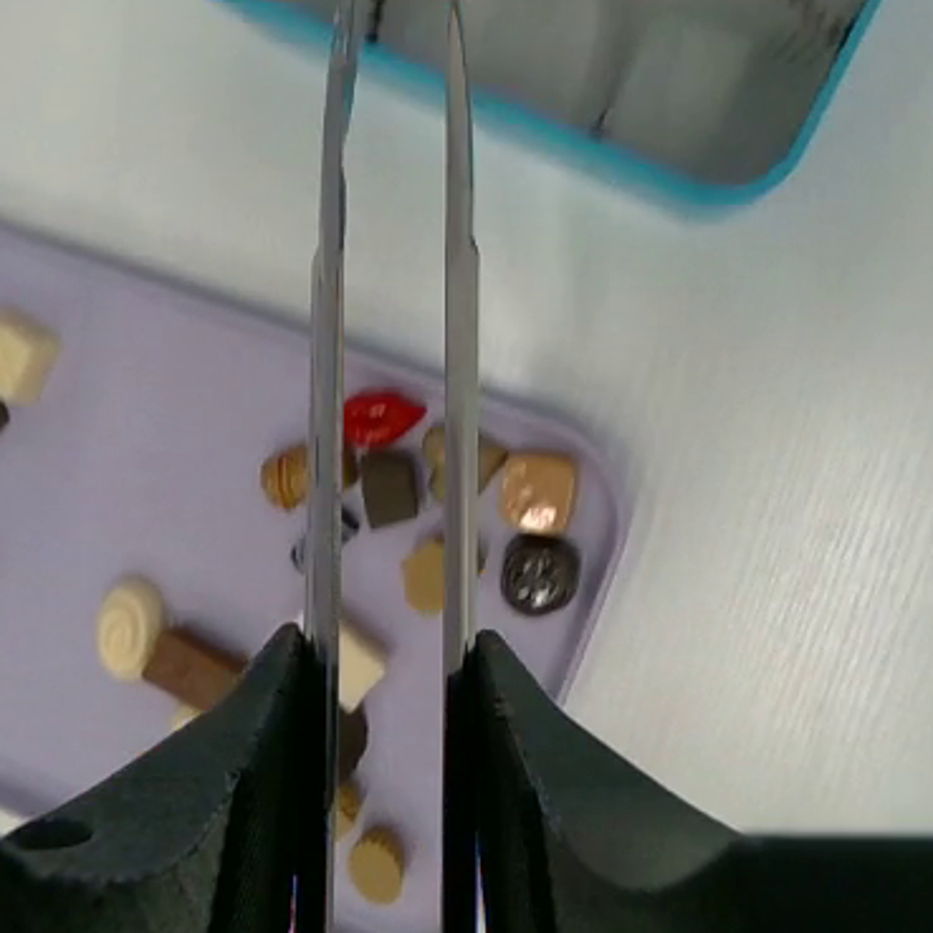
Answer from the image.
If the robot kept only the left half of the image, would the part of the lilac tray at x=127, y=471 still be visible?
Yes.
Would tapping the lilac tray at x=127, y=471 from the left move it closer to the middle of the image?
Yes.
